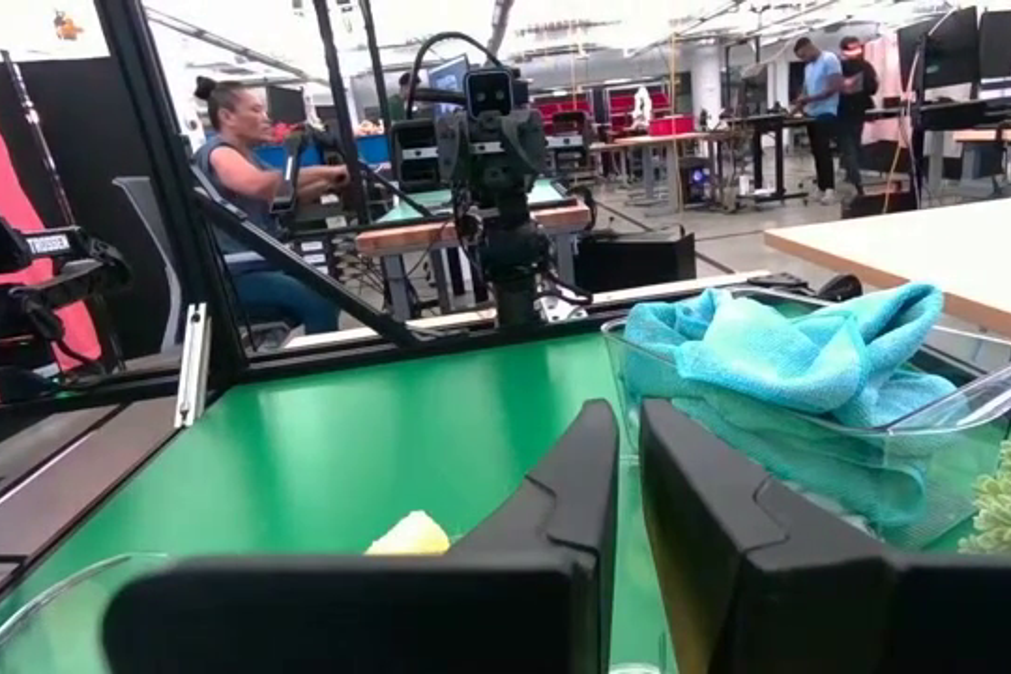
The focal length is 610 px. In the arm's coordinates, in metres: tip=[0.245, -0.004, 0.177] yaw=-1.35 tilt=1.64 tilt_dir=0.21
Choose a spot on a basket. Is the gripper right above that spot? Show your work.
Basket: pixel (907, 465)
Spot straight below the gripper: below the image
Error right in the image ~ 0.152 m
Error up in the image ~ 0.182 m
Image right, in the arm's axes = (cos(yaw), sin(yaw)) = (cos(-1.35), sin(-1.35)) = (0.219, -0.976)
Image up, in the arm's axes = (-sin(yaw), cos(yaw)) = (0.976, 0.219)
Move = error right * image right + error up * image up = 0.152 * (0.219, -0.976) + 0.182 * (0.976, 0.219) = (0.211, -0.108) m
New position = tip + move = (0.245, -0.004) + (0.211, -0.108) = (0.456, -0.112) m
Distance to move = sqrt(0.211**2 + (-0.108)**2) = 0.237 m
Lined up (within 0.02 m)? 0.237 >= 0.02, so no
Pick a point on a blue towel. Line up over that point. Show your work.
Blue towel: pixel (815, 364)
Spot straight below the gripper: below the image
Error right in the image ~ 0.112 m
Error up in the image ~ 0.202 m
Image right, in the arm's axes = (cos(yaw), sin(yaw)) = (cos(-1.35), sin(-1.35)) = (0.219, -0.976)
Image up, in the arm's axes = (-sin(yaw), cos(yaw)) = (0.976, 0.219)
Move = error right * image right + error up * image up = 0.112 * (0.219, -0.976) + 0.202 * (0.976, 0.219) = (0.222, -0.065) m
New position = tip + move = (0.245, -0.004) + (0.222, -0.065) = (0.467, -0.069) m
Distance to move = sqrt(0.222**2 + (-0.065)**2) = 0.231 m
Lined up before moving (within 0.02 m)? 0.231 >= 0.02, so no
